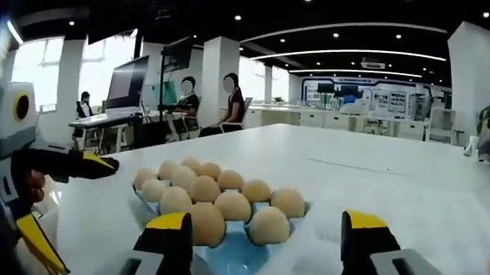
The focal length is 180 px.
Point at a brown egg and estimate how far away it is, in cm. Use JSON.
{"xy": [256, 191], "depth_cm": 21.0}
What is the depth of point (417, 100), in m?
2.373
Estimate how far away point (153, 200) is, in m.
0.179
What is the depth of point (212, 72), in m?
4.324
